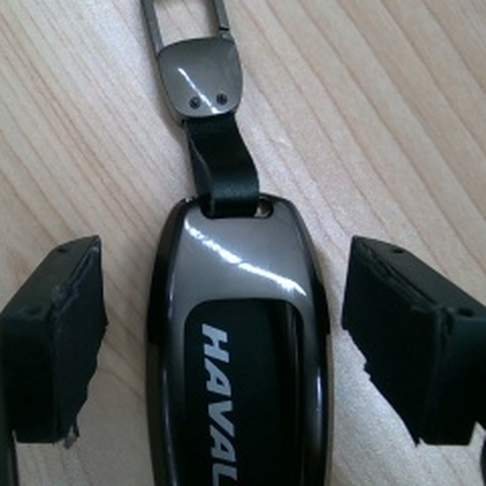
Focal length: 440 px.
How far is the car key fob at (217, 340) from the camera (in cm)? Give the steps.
Actual size: about 3.9 cm
Opposite edges: (148, 340), (325, 340)
Size in the image = 325 - 148 = 177 px
Depth = focal length * actual size / size in the image = 440 * 3.9 / 177 = 9.7 cm
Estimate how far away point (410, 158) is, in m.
0.118
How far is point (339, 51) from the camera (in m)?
0.120
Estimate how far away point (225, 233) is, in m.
0.097
